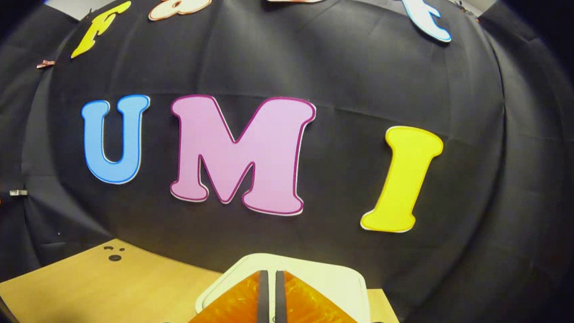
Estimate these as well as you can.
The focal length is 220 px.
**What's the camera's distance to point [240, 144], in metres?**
0.489 m

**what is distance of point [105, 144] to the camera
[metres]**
0.487 m

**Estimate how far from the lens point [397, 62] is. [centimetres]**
42.1 cm

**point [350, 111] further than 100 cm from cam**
No

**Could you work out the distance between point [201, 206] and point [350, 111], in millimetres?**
463 mm

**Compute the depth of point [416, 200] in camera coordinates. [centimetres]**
46.6 cm

